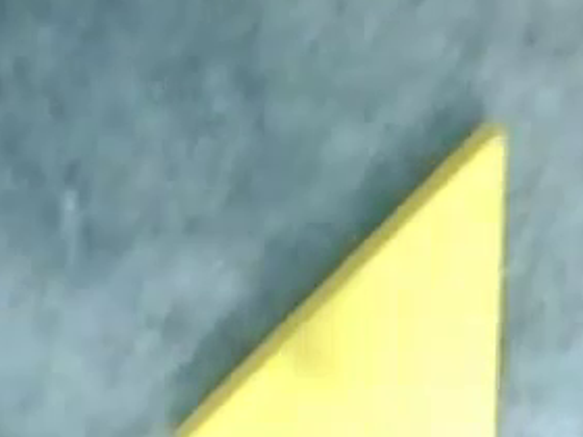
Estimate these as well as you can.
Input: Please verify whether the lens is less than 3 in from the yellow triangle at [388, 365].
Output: No
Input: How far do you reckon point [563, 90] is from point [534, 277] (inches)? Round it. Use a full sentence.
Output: The distance from point [563, 90] to point [534, 277] is 1 in.
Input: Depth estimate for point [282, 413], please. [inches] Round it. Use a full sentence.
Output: The distance from the camera to point [282, 413] comes out to 6 in.
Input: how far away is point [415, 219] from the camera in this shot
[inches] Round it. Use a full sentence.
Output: The camera is separated from point [415, 219] by 5 in.
